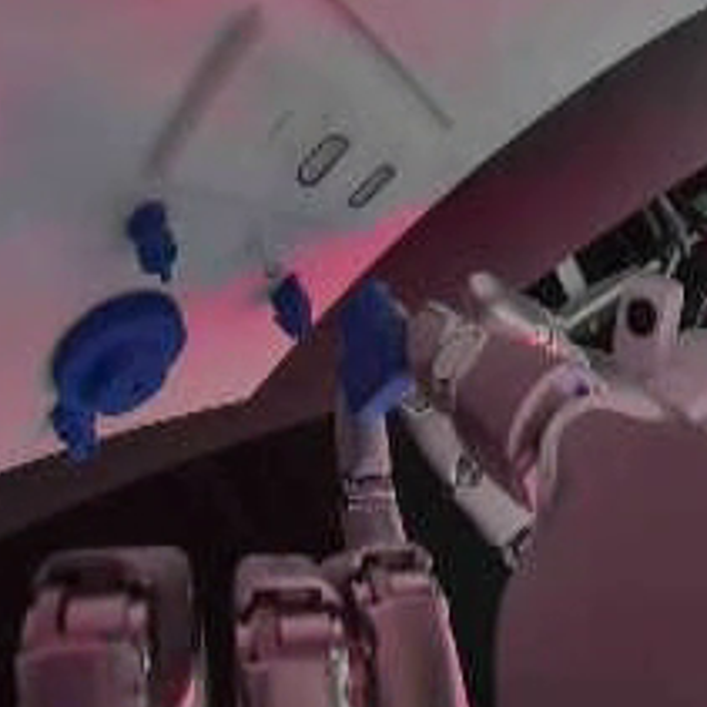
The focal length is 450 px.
Question: How far away does point (454, 82) sit from the point where this was shot, in cm?
Answer: 17.6

Question: How far away does point (403, 242) sit from the point where this was shot, in cm?
Answer: 31.3

Question: How far away does point (115, 259) sit from the point where this was shot, in cm?
Answer: 16.6

Question: How far away does point (299, 122) sit from the point where this was shot, in cm?
Answer: 15.8

